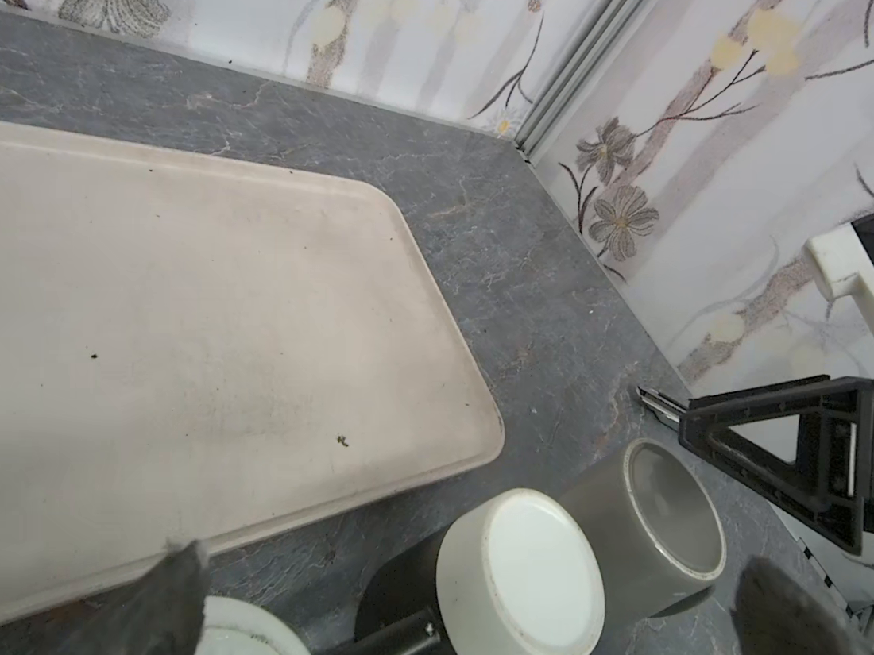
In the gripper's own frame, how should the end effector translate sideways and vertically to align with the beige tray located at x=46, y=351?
0.209 metres left / 0.063 metres down.

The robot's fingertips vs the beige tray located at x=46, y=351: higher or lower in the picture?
Lower.

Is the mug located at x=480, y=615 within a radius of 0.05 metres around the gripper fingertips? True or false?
false

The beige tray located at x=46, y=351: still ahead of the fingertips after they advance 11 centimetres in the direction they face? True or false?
true

